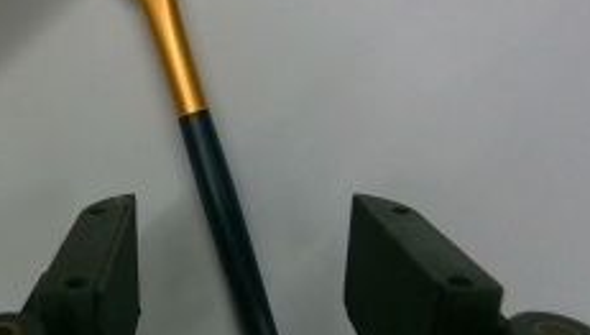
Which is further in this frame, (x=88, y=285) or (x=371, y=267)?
(x=371, y=267)

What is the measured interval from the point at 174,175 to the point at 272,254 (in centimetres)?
2.9

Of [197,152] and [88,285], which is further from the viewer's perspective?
[197,152]

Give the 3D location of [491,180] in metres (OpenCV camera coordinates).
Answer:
(0.046, 0.003, 0.142)

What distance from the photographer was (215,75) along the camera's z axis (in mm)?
130

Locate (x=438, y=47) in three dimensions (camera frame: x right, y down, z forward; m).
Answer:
(0.033, -0.029, 0.143)

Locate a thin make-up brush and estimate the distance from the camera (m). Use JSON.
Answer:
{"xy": [223, 210], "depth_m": 0.125}

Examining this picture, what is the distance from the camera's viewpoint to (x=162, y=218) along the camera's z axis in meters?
0.124

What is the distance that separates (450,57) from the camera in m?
0.143

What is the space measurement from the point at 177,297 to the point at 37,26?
7.1 centimetres

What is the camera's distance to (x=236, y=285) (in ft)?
0.410

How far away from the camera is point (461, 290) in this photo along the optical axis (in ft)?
0.239

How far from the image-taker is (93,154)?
4.82 inches

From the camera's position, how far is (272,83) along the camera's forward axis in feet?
0.437

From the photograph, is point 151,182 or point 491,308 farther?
point 151,182

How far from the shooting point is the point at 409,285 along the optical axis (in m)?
0.081

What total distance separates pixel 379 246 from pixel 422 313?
17mm

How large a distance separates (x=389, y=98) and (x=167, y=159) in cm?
5.5
